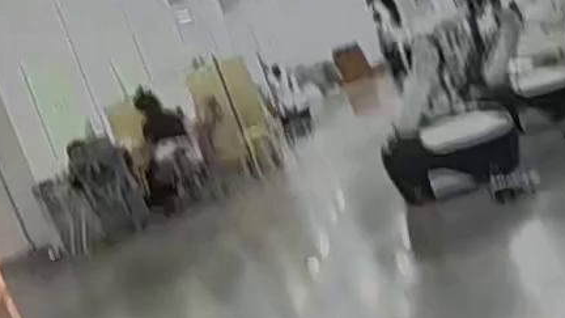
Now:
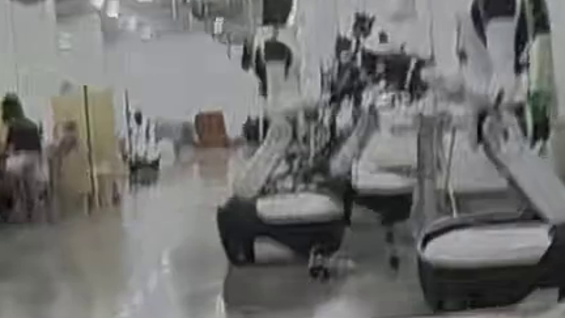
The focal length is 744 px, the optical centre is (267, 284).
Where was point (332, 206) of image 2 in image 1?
[501, 120]
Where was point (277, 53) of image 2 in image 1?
out of view
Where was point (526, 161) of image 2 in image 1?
out of view
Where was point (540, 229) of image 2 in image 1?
out of view
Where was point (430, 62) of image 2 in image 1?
out of view
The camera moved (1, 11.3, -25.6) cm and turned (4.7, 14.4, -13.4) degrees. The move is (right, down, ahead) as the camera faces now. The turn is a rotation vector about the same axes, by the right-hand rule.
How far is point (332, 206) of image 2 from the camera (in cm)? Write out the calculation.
In image 1: (501, 120)
Lens distortion: too large to triangulate
Depth ≈ 421.9 cm
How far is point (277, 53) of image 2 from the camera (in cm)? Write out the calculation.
In image 1: out of view, so can't triangulate
Depth ≈ 404.8 cm
